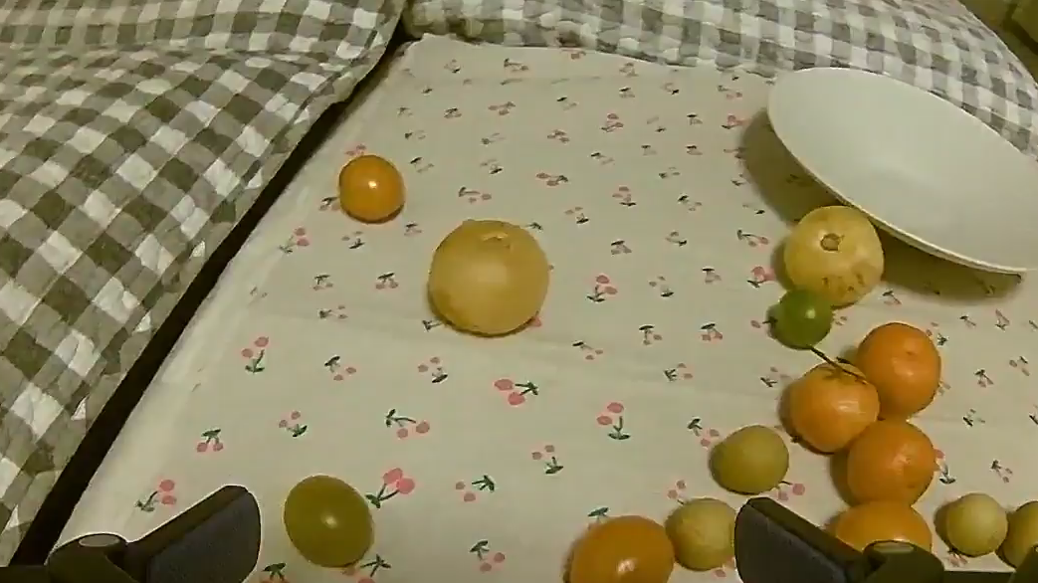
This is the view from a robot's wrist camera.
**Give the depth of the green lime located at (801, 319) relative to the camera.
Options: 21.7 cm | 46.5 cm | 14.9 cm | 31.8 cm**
31.8 cm

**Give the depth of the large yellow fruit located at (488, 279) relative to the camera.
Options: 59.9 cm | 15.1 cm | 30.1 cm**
30.1 cm

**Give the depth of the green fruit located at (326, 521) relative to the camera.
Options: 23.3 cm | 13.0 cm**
23.3 cm

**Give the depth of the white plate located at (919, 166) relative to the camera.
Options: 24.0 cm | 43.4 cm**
43.4 cm

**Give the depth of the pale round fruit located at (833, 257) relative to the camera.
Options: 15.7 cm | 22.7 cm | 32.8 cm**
32.8 cm

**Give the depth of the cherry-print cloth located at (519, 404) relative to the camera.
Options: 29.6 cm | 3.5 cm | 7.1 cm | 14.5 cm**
29.6 cm

